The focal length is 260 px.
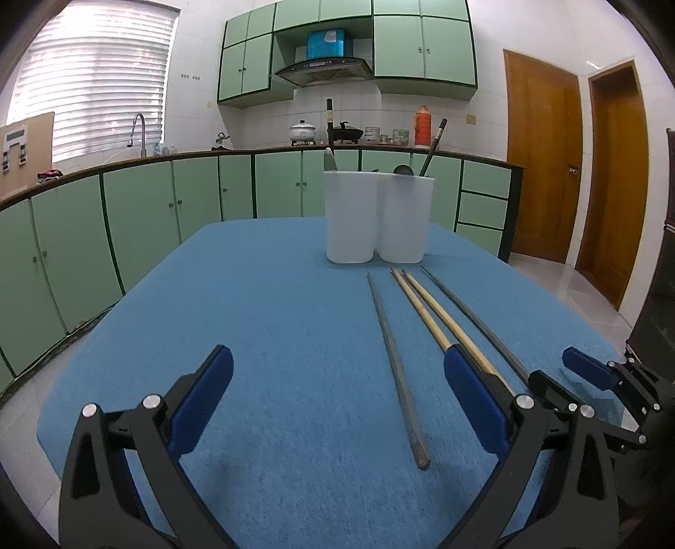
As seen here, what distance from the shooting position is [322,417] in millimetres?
139

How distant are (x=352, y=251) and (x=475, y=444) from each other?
268 mm

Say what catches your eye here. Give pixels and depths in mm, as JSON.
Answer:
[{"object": "blue table", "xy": [274, 321], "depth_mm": 225}]

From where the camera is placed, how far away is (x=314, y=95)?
2.01m

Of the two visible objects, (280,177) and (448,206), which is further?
(280,177)

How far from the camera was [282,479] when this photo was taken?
0.10 m

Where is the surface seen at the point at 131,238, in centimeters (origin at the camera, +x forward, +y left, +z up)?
(102.5, 108.7, 21.3)

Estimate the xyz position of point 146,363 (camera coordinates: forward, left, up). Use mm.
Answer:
(161, 158, -69)

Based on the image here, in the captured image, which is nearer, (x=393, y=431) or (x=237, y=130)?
(x=393, y=431)

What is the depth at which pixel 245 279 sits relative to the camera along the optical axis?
29.8 centimetres

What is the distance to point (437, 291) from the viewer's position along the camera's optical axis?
0.28 metres

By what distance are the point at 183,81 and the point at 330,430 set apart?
8.304ft

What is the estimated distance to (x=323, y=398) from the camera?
15.2 centimetres

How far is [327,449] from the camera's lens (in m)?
0.12

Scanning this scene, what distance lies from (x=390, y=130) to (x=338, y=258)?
210.5 cm

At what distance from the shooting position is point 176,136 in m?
1.58

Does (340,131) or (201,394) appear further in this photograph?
(340,131)

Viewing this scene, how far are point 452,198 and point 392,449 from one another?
1770mm
